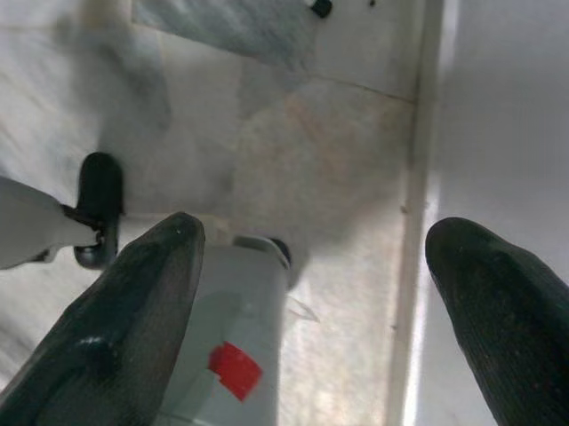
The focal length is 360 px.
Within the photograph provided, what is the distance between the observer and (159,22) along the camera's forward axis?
0.613 m

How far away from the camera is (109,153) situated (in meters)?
0.626

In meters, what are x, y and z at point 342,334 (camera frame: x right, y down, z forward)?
(0.104, 0.219, 0.635)

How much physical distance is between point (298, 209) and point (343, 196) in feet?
0.265

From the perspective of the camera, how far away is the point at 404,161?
61.7cm

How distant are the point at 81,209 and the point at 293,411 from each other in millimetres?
509

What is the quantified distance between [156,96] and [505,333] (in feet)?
2.122

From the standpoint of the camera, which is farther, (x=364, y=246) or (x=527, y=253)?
(x=364, y=246)

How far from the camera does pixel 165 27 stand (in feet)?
2.013

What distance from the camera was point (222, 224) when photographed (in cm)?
63.0

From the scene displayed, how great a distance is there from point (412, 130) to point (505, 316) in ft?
1.889

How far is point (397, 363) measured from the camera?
60.7 cm

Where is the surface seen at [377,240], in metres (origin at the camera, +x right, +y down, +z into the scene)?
(0.163, 0.053, 0.627)

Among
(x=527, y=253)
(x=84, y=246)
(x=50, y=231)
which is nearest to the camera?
(x=527, y=253)

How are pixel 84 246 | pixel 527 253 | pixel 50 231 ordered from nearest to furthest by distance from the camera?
pixel 527 253 → pixel 50 231 → pixel 84 246

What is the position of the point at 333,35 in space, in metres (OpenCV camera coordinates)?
(0.085, -0.293, 0.610)

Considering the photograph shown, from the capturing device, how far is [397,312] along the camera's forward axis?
2.036ft

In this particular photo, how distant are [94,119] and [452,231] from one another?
0.665 m

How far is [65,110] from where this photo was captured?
2.044 ft

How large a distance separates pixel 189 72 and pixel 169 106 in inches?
2.69

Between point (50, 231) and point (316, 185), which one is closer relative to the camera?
point (50, 231)

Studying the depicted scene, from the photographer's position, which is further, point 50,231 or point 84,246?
point 84,246

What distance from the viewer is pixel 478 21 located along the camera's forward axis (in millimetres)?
441
